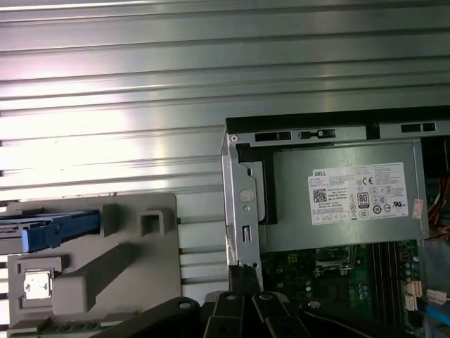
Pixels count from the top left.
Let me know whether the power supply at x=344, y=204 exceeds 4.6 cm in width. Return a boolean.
True
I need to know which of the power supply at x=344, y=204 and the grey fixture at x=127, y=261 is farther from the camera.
The grey fixture.
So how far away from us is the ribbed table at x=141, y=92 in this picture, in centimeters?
Approximately 37.2 cm.
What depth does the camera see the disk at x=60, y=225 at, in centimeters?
Approximately 24.0 cm.
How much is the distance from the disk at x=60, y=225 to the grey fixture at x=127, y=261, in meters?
Approximately 0.126 m.
